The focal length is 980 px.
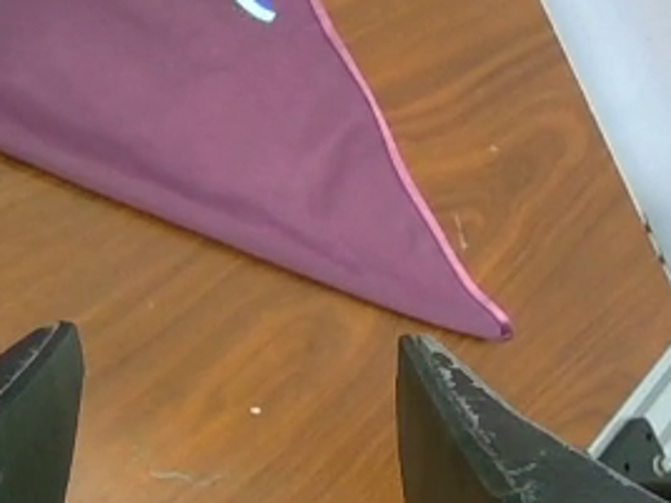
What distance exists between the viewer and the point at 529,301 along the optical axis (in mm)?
680

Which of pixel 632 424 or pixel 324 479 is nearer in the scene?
pixel 324 479

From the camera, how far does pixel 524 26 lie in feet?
2.501

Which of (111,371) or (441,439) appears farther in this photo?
(111,371)

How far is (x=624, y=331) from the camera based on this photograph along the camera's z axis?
29.72 inches

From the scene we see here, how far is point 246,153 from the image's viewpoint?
531 mm

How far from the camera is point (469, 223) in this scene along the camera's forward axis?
653 mm

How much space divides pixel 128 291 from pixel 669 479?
0.445m

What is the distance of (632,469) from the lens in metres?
0.700

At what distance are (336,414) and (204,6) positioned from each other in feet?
0.773

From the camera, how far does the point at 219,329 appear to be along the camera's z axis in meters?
0.493

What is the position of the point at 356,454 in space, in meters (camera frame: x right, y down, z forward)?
(0.011, 0.109, 0.537)

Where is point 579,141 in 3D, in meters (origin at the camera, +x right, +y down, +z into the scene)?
(0.192, -0.088, 0.778)

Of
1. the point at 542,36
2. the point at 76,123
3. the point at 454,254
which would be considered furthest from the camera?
the point at 542,36

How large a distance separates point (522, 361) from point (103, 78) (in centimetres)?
33.8

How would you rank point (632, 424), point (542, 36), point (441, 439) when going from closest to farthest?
point (441, 439)
point (632, 424)
point (542, 36)

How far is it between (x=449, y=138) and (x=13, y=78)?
12.41 inches

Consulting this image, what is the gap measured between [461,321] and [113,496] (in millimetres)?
261

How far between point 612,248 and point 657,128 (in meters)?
0.133

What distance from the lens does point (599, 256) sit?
757mm

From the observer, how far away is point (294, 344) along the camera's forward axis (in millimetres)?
524

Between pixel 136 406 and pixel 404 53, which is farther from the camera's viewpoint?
pixel 404 53

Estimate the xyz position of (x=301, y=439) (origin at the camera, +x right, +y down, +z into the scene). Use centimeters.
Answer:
(-1.8, 9.7, 51.4)
